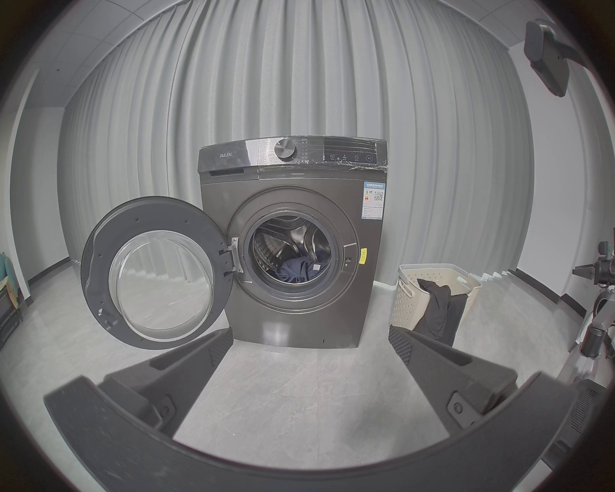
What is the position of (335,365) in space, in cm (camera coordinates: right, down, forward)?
(12.0, 52.0, 61.4)

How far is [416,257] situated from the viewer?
109.2 cm

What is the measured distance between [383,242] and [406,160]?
0.575m

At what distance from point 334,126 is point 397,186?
0.547 meters

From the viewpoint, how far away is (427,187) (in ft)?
3.066

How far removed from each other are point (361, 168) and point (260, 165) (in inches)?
11.27

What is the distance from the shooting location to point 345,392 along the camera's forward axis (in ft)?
1.617

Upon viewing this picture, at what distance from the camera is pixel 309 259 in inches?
32.74

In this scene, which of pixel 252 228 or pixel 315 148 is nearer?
pixel 315 148

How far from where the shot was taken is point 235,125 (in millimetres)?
857

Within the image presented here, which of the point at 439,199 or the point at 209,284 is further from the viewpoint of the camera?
the point at 439,199

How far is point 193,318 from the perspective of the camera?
43.5cm

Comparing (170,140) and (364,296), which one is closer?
(364,296)

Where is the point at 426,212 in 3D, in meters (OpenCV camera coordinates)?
(0.818, -0.225, 0.983)

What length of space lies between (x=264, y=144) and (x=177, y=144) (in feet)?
3.201

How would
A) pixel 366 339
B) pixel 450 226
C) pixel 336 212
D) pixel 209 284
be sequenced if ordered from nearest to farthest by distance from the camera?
pixel 209 284 → pixel 336 212 → pixel 366 339 → pixel 450 226

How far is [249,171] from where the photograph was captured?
1.477ft

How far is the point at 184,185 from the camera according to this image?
96.3cm

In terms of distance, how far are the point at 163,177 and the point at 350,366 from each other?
1.594 meters

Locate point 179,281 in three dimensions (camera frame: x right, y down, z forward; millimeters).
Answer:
(-370, 107, 401)

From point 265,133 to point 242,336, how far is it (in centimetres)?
113.3

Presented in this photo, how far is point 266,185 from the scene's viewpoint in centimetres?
46.5

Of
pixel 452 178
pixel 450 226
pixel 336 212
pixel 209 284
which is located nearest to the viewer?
pixel 209 284
